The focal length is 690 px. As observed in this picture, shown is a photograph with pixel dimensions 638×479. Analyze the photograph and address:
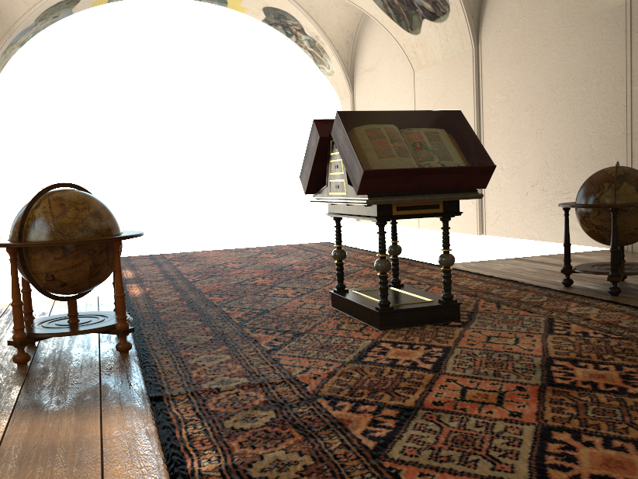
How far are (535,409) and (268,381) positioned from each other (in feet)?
5.73

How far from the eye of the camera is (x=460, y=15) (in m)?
15.2

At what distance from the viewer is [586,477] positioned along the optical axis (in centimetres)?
293

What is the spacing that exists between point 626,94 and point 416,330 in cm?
734

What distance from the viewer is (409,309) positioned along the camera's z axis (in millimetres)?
6092

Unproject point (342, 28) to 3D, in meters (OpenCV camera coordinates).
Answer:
(0.75, -6.62, 21.61)

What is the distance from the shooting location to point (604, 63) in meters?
11.6

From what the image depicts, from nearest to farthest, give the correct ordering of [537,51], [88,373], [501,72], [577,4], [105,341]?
[88,373] < [105,341] < [577,4] < [537,51] < [501,72]

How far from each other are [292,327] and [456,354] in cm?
181

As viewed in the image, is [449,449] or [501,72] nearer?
[449,449]

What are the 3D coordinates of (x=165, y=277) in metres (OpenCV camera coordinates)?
(-2.31, 0.57, 10.44)

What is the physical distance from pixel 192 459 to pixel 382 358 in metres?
2.07

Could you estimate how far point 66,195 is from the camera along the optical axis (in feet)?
18.9

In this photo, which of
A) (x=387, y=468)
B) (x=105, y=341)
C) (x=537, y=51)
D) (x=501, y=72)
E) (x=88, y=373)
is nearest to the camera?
(x=387, y=468)

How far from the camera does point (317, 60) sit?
23.6m

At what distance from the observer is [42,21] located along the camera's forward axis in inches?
802

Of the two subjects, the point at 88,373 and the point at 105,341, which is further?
the point at 105,341

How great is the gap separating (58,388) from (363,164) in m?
2.86

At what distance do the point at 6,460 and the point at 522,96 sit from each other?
1247cm

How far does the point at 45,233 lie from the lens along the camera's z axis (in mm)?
5529

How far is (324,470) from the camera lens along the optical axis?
3166 mm

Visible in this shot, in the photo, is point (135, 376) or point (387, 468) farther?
point (135, 376)

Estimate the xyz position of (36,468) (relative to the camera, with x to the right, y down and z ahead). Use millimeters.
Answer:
(-1392, 1130, 3426)
